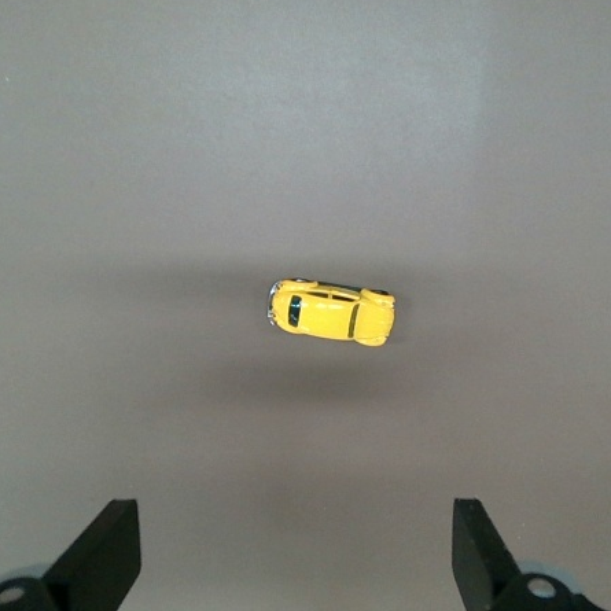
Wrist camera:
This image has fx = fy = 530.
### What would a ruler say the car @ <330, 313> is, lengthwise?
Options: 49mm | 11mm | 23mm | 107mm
107mm

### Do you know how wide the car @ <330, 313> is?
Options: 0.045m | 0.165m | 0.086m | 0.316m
0.045m

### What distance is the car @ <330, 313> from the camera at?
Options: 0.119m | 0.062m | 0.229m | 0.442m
0.442m

